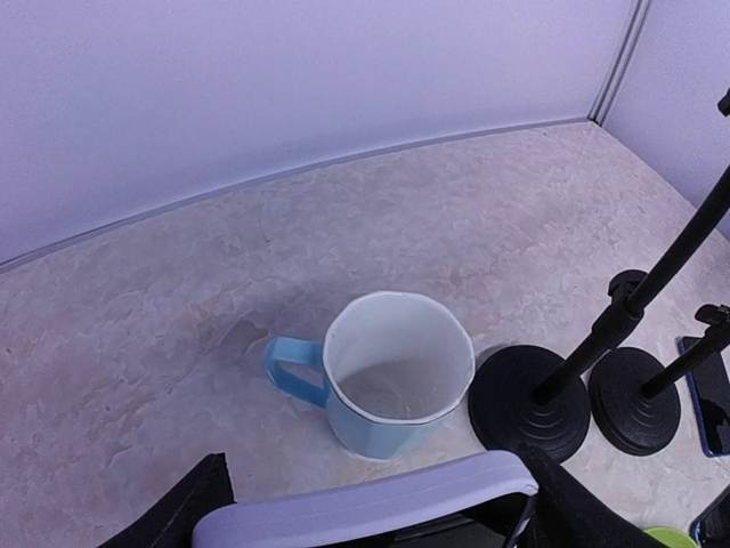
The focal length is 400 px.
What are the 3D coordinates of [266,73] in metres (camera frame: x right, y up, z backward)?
(-0.111, 0.223, -0.401)

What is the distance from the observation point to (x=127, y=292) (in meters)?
0.347

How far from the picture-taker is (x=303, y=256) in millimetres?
398

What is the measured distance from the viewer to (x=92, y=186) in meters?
0.384

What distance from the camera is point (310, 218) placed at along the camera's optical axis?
0.433m

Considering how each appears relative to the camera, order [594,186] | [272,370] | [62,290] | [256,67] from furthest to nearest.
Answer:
[594,186], [256,67], [62,290], [272,370]

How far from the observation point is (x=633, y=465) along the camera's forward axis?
10.92 inches

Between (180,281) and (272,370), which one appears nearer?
(272,370)

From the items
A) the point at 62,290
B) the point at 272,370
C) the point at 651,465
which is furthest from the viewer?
the point at 62,290

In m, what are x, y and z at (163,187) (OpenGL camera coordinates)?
(-0.246, 0.105, -0.440)

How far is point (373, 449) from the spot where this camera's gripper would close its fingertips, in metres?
0.157

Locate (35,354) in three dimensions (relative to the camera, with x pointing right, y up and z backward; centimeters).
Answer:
(-31.5, -7.6, -28.9)

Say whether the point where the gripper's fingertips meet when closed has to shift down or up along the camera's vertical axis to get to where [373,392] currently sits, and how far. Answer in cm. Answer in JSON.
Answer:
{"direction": "down", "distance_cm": 3.9}

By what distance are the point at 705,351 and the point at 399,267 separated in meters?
0.293

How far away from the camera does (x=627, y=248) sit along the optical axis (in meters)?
0.463

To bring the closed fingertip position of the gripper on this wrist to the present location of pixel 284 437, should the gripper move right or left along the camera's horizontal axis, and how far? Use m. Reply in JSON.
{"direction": "left", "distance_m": 0.062}

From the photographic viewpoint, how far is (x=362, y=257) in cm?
40.5

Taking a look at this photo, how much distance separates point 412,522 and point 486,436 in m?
0.252

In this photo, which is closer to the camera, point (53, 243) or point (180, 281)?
point (180, 281)

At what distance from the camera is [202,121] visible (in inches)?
15.97

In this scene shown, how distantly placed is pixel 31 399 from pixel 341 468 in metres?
0.284

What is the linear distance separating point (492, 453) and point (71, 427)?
0.337 meters

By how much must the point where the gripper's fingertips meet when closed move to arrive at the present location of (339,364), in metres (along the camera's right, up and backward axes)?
(-0.018, -0.006, -0.156)

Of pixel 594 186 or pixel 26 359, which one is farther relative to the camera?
pixel 594 186

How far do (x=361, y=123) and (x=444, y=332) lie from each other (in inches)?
14.81

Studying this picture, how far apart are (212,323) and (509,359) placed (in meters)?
0.260

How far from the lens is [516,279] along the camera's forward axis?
406mm
